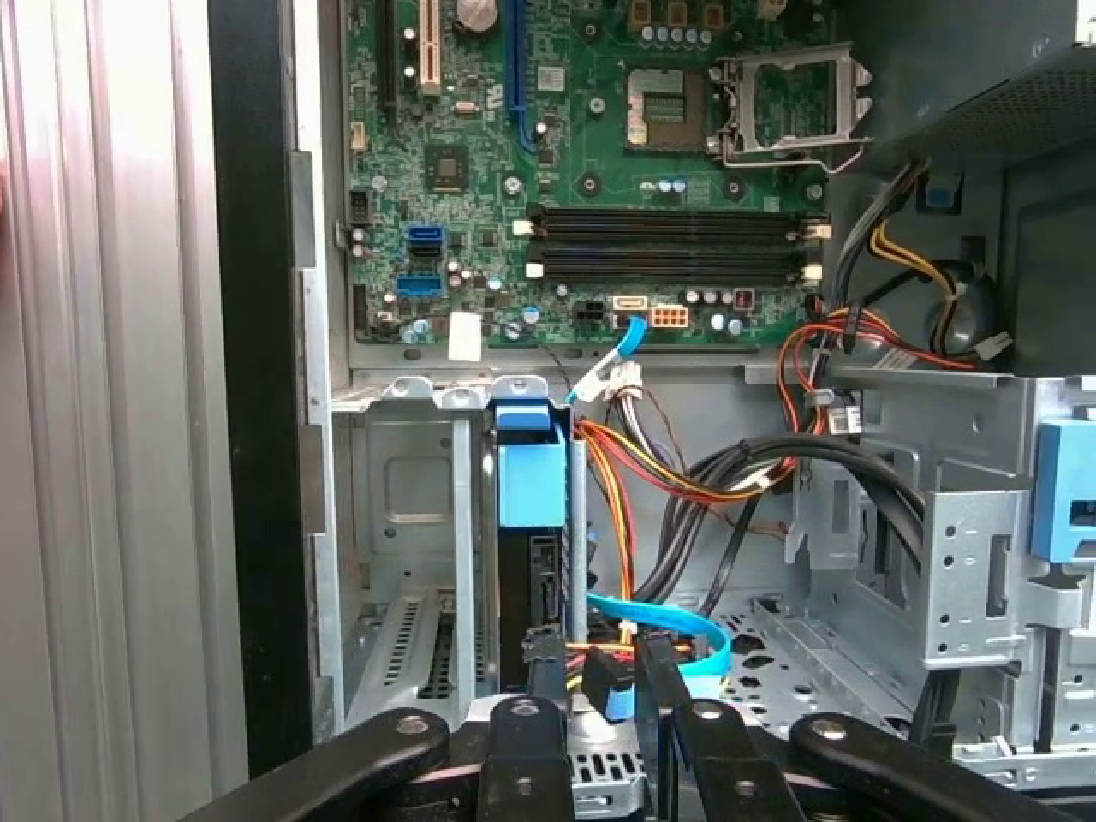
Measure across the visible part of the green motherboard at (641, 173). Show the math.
Actual size ≈ 24.2 cm
Edge pixels: (350, 173), (824, 173)
Size in pixels = 824 - 350 = 474 px
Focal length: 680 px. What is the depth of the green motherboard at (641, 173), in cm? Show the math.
Depth = focal length × actual size / size in pixels = 680 × 24.2 / 474 = 34.7 cm
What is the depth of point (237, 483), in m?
0.188
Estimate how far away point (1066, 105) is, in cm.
26.4
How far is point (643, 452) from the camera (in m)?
0.302
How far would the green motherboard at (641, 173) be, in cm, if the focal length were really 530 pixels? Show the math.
Depth = focal length × actual size / size in pixels = 530 × 24.2 / 474 = 27.1 cm
